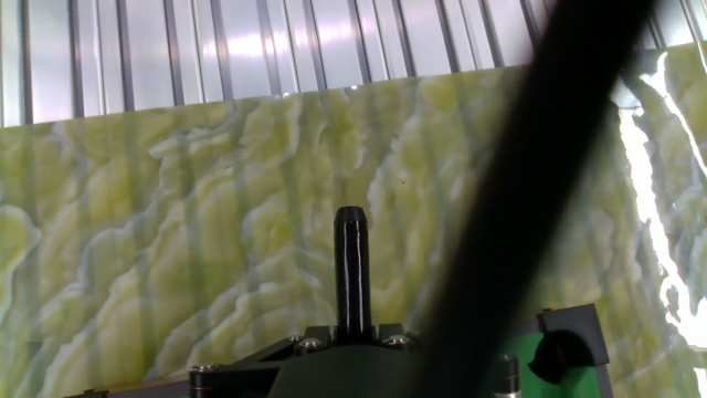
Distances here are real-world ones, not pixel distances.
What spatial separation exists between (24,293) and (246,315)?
6.53 inches

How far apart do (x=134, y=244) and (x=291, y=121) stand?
0.522 ft

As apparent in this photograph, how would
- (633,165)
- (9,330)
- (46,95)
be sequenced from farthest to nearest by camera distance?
(633,165) → (46,95) → (9,330)

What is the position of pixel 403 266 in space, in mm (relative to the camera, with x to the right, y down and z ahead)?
(37, 49, 403)

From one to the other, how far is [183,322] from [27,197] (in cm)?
15.9

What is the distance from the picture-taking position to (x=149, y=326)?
0.378 m

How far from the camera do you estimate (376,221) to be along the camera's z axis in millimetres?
409

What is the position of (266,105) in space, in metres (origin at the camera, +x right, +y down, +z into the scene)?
(-0.077, -0.086, 0.424)

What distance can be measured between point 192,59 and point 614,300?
408mm

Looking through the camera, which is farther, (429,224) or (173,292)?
(429,224)

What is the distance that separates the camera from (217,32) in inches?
17.22

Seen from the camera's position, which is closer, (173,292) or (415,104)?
(173,292)

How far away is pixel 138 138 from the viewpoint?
1.341 ft

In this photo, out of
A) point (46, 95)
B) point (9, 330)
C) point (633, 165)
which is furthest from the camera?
point (633, 165)

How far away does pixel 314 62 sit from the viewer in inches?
17.25

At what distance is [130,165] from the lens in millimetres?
403

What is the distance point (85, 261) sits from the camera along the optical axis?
1.259 ft

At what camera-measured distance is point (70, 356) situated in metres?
0.368

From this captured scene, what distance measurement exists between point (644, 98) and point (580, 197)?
0.116 metres

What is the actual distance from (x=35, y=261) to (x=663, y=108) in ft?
1.782

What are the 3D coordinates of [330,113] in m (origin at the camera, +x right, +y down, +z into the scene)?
(-0.023, -0.080, 0.428)

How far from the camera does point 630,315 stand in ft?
1.345

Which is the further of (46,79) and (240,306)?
(46,79)
